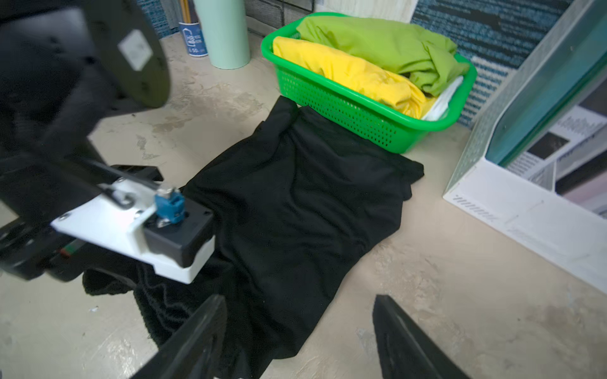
How long is it, the yellow cloth located at x=386, y=87 (inches)? No need to be exact. -> 12
Looking at the yellow cloth located at x=386, y=87, how wide is it (inches)? No need to be exact. -> 2
How far does the camera sit from the green tray (inches)? No need to be exact. -> 14
